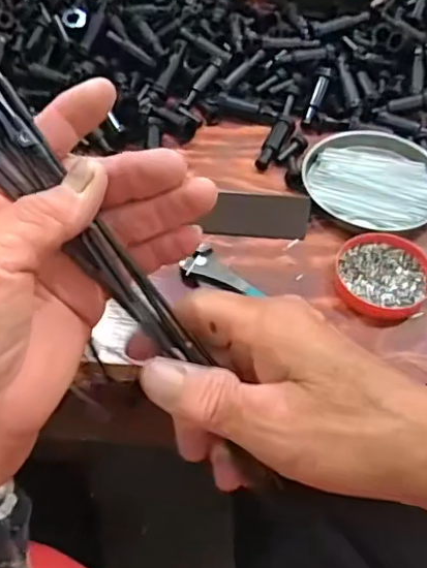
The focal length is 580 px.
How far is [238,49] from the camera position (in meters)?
0.67

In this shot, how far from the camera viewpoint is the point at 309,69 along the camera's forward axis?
653 mm

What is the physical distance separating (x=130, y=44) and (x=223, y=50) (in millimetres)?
105

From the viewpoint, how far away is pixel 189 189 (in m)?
0.24

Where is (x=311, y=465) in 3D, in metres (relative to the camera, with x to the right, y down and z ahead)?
(0.034, 0.063, 0.201)

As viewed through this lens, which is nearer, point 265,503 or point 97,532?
point 265,503

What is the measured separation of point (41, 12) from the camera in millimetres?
645

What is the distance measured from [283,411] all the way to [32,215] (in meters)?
0.11

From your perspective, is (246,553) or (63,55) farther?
(63,55)

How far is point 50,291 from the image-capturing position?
0.24 m

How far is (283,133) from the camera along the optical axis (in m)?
0.61

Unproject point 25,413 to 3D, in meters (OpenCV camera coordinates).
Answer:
(-0.070, 0.049, 0.216)

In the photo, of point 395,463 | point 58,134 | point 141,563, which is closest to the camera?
point 395,463

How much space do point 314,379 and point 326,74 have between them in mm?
522

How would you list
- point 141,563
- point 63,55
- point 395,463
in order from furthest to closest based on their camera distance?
point 141,563
point 63,55
point 395,463

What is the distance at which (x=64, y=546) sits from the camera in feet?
2.50

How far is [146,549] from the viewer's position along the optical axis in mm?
760

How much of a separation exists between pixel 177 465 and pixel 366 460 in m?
0.61

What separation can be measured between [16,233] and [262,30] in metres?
0.58

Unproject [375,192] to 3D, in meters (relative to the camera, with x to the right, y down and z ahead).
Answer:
(0.158, -0.089, 0.578)

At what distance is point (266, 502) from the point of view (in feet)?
1.89

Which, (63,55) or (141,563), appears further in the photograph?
(141,563)

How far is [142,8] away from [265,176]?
25.7 centimetres
